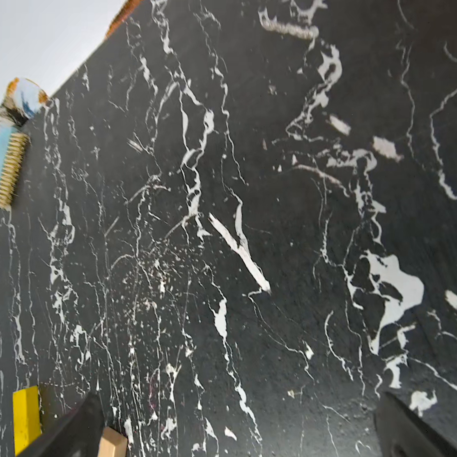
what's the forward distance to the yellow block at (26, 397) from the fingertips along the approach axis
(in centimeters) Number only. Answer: 15.3
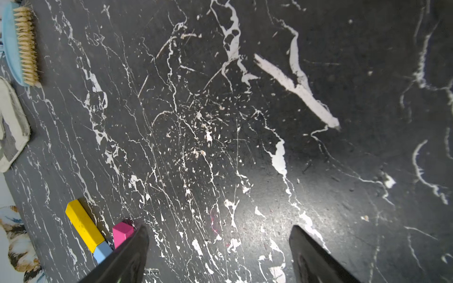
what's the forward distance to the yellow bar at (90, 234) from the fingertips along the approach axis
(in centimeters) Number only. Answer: 11.2
